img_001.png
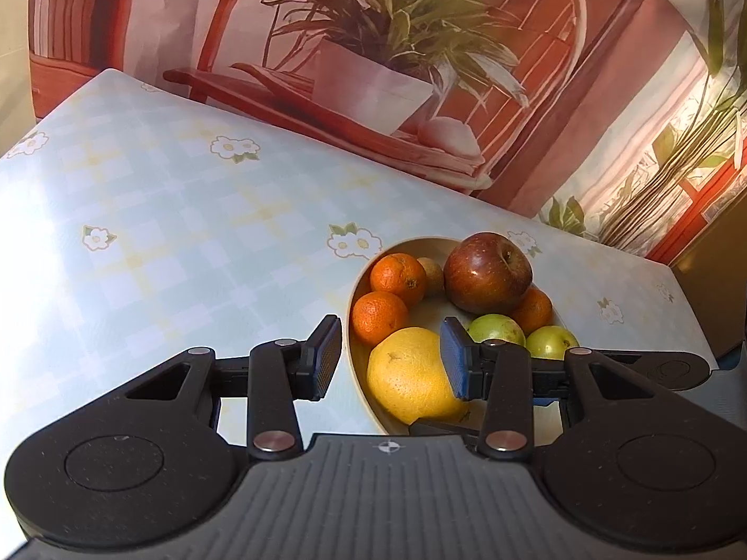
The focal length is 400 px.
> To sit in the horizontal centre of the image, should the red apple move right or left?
left
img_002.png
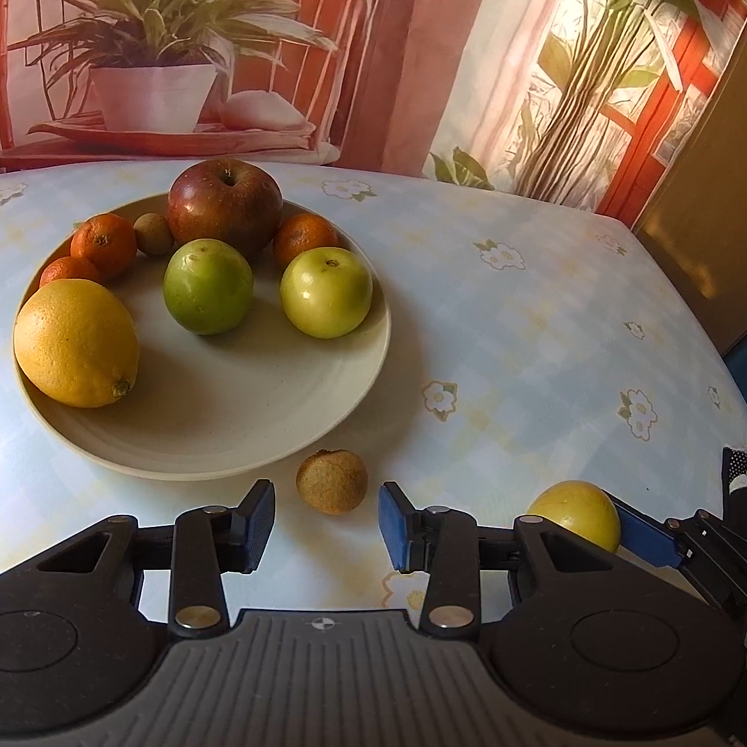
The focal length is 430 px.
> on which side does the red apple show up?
left
